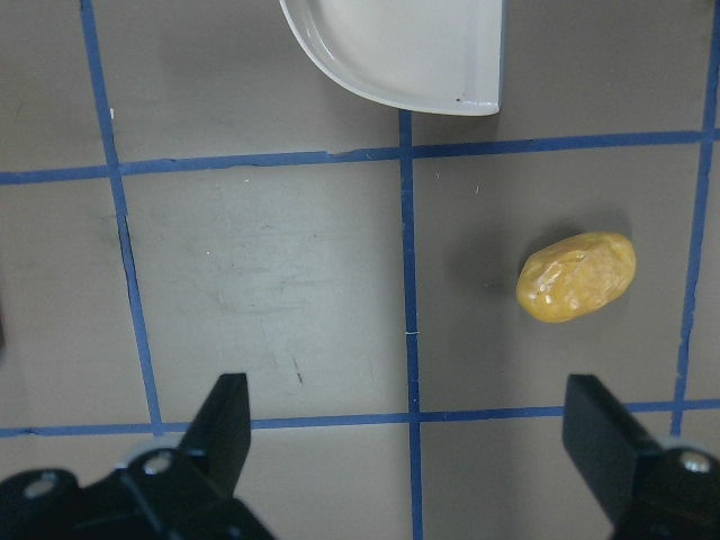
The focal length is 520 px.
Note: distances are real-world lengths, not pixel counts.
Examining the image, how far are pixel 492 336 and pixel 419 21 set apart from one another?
0.864 feet

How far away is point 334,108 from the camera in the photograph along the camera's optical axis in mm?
418

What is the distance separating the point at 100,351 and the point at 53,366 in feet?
0.140

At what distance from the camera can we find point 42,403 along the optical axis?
0.453 m

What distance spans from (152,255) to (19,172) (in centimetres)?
12.5

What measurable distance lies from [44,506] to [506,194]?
39.2 centimetres

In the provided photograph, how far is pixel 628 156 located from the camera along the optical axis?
1.383 feet

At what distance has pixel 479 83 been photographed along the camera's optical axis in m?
0.412

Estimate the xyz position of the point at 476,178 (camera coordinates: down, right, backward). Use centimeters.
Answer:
(-7.4, 9.1, -42.6)

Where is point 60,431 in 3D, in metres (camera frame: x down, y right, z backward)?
(0.145, -0.272, -0.463)

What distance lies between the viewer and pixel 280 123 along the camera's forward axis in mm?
420

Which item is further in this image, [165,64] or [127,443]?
[127,443]

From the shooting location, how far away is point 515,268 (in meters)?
0.438

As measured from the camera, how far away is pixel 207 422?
117 millimetres

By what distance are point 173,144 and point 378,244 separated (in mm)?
184

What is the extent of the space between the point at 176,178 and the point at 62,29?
0.142 meters

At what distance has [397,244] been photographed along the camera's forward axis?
0.434 meters

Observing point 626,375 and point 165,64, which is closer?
point 165,64

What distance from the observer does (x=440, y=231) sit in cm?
43.2

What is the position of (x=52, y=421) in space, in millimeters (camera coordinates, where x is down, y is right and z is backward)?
(135, -277, -459)

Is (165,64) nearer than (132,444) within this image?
Yes
